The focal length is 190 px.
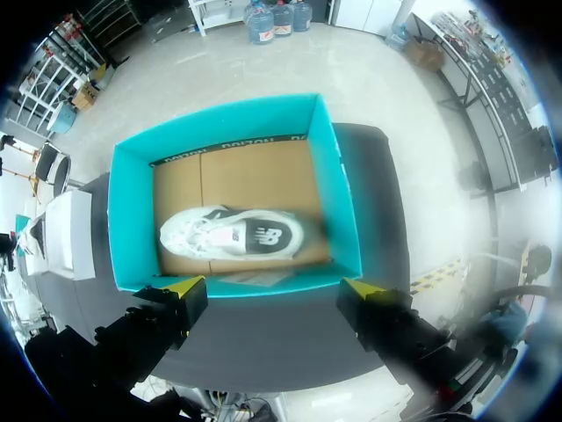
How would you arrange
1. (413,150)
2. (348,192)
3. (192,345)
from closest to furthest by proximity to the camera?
(348,192), (192,345), (413,150)

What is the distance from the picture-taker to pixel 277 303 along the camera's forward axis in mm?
365

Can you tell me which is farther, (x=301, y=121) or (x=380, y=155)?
(x=380, y=155)

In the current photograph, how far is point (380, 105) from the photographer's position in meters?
0.422

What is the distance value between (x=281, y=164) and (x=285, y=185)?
4.8 centimetres

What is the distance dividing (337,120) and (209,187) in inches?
13.95

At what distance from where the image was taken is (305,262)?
365 millimetres

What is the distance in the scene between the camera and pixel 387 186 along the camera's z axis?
0.383 meters

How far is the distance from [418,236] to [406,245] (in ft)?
0.241

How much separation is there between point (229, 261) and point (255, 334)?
18.4 centimetres

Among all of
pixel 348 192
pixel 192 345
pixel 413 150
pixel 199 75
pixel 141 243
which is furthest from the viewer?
pixel 199 75

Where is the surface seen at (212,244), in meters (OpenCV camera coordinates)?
(-0.105, 0.055, 0.294)

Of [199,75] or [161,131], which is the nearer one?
[161,131]

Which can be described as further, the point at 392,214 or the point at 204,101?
the point at 204,101

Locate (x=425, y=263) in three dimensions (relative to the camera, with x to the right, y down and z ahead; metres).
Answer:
(0.430, 0.146, 0.386)

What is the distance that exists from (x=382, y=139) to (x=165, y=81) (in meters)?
0.721

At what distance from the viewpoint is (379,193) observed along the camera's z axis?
1.253 feet

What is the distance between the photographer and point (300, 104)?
270mm

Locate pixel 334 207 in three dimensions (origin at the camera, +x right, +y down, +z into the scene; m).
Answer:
(0.097, -0.007, 0.297)

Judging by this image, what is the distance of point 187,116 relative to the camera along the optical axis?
0.833 feet

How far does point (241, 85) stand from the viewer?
0.430 m

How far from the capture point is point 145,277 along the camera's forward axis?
0.310 metres

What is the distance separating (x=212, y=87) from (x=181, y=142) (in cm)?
24.3
